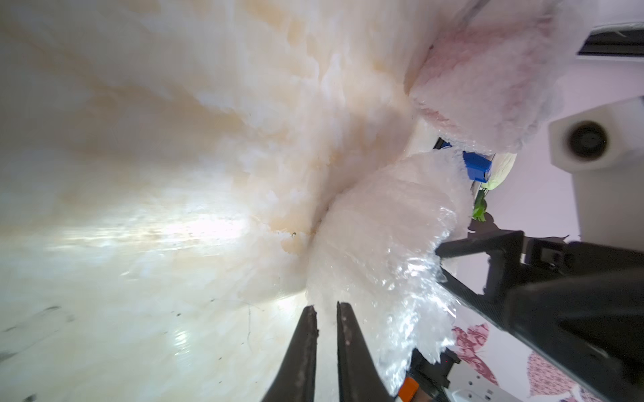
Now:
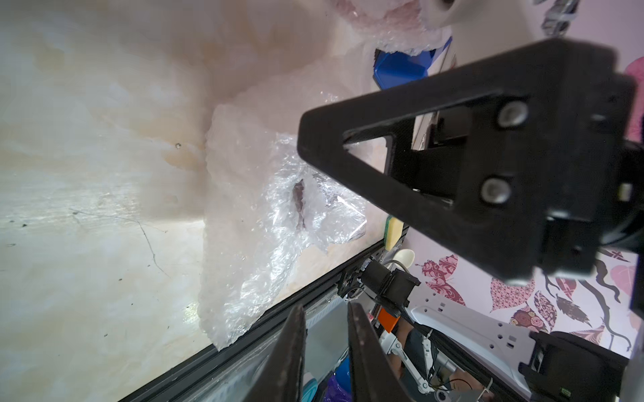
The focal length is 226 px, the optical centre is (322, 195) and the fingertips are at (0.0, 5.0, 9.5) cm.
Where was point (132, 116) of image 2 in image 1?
[273, 214]
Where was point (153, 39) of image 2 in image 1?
[303, 154]
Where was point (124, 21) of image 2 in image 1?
[289, 145]
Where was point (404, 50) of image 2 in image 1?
[480, 152]
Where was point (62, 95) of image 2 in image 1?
[238, 205]
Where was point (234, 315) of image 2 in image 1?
out of view
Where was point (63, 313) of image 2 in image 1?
[172, 393]
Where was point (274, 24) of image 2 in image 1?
[378, 130]
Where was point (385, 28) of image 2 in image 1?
[470, 137]
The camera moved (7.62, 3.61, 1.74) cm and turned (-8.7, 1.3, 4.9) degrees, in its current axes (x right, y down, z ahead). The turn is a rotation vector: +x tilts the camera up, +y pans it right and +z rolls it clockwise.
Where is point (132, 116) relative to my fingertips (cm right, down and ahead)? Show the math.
In image 1: (273, 214)
Lens distortion: small
With the camera's turn undone = (273, 214) rotated by (8.7, -1.3, -4.9) degrees = (268, 184)
Parallax in x = 268 - 132 = 136 px
Pixels from centre = 268 - 322 = -54 px
Depth = (focal length * move right - pixels from centre * move ahead) / parallax = (226 * 7.62 - (-54) * 1.74) / 136 = (1722.12 - (-93.96)) / 136 = 1816.08 / 136 = 13.4 cm
Right of the camera: about -11.4 cm
Down from the camera: about -4.4 cm
Offset = (right, down, depth) - fingertips = (-11.4, -4.4, 13.4) - (0.0, 5.0, 9.5) = (-11.4, -9.4, 3.9) cm
Between the fingers? no
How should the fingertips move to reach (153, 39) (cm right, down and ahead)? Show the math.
In image 1: (303, 154)
Lens distortion: small
With the camera's turn undone = (303, 154) rotated by (8.7, -1.3, -4.9) degrees = (292, 119)
Parallax in x = 292 - 153 = 139 px
Pixels from centre = 292 - 322 = -30 px
Depth = (focal length * move right - pixels from centre * move ahead) / parallax = (226 * 7.62 - (-30) * 1.74) / 139 = (1722.12 - (-52.2)) / 139 = 1774.32 / 139 = 12.8 cm
Right of the camera: about -9.7 cm
Down from the camera: about -8.4 cm
Offset = (right, down, depth) - fingertips = (-9.7, -8.4, 12.8) - (0.0, 5.0, 9.5) = (-9.7, -13.4, 3.3) cm
Between the fingers? no
